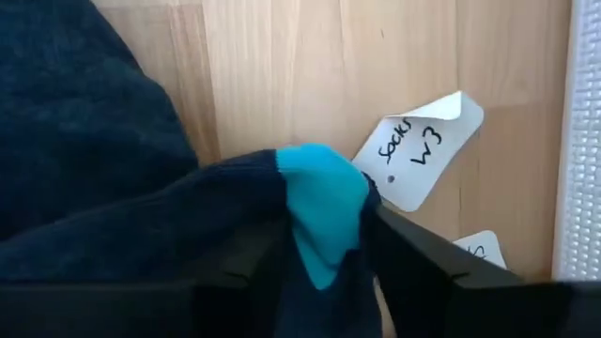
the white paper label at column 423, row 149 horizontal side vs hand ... Right
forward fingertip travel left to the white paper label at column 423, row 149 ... 13mm
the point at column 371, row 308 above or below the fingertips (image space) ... Below
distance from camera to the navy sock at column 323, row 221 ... 95mm
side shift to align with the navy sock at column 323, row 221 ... Left: 3mm
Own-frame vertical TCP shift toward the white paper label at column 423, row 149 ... Up
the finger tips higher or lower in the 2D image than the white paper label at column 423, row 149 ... Lower
